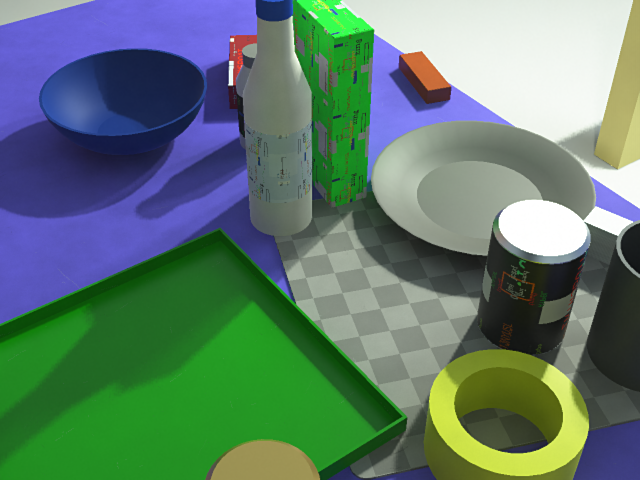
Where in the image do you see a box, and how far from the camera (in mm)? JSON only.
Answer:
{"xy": [336, 94], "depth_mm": 778}

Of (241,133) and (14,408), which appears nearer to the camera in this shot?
(14,408)

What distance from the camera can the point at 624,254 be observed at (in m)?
0.69

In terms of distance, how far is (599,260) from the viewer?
0.81 meters

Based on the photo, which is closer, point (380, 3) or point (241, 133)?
point (241, 133)

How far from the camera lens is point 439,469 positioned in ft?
2.03

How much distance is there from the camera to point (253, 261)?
780 millimetres

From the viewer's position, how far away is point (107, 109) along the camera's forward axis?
38.90 inches

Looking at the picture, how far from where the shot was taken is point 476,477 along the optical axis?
0.59 metres

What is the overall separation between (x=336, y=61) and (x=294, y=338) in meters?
0.24

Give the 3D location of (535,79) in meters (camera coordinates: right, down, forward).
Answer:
(0.696, -0.518, 2.828)

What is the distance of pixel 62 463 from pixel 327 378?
20.9cm

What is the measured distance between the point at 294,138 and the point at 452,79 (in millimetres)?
2156

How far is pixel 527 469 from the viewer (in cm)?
57.9

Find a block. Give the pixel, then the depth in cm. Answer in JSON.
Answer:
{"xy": [424, 77], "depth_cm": 102.0}

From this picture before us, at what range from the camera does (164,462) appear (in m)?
0.64

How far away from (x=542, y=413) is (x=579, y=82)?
2352mm

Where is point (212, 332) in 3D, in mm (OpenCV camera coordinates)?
(-90, 77, 732)
